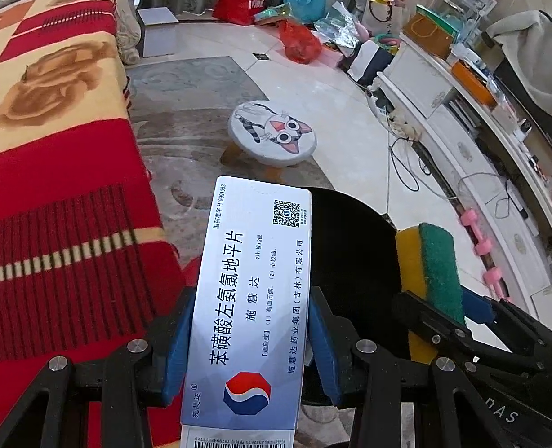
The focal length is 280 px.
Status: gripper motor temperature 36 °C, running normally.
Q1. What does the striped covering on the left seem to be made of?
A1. Soft fabric

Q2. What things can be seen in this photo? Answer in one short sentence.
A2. There is a white box with Chinese text, a striped red and tan cloth, a small round stool, a cluttered white shelf, plastic bags, cables and black gripper parts.

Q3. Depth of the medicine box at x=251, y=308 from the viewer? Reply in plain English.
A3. The medicine box at x=251, y=308 sits about 10.4 centimetres away.

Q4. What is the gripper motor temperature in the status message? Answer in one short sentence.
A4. The gripper motor temperature is 36 °C.

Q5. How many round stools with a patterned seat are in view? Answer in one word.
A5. One

